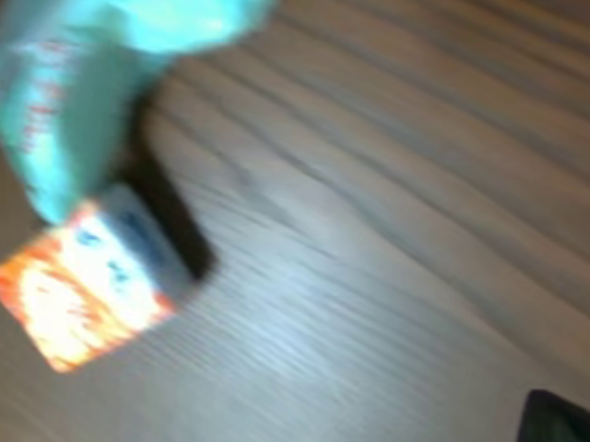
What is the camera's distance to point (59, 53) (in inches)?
6.22

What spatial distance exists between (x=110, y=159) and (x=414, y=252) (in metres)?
0.11

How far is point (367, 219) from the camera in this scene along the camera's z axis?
0.637ft

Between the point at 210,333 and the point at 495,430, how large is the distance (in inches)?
4.31

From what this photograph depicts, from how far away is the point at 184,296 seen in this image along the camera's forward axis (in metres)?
0.22

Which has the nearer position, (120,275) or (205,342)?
(120,275)

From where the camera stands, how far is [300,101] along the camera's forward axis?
0.19m

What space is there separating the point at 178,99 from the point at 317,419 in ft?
0.44

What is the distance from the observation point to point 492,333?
0.19 metres

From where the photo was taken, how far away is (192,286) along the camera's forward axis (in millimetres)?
226

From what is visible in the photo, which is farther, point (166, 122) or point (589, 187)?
point (166, 122)

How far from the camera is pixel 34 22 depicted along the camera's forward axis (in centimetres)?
15.7

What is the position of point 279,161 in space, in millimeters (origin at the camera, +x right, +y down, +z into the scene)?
(-6, -20, 197)

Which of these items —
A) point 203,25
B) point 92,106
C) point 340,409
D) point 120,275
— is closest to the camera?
point 203,25

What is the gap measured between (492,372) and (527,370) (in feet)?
0.03

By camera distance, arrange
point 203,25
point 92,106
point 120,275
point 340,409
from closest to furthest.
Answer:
point 203,25, point 92,106, point 120,275, point 340,409

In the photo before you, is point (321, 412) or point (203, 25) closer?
point (203, 25)

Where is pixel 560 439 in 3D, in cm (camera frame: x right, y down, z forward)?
(3.8, 3.2, 8.7)

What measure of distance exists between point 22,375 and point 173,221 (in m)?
0.14

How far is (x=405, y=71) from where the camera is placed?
176 mm

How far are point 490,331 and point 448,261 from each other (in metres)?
0.03

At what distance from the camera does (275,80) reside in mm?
189

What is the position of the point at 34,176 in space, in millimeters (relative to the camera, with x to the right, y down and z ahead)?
(-86, -15, 180)
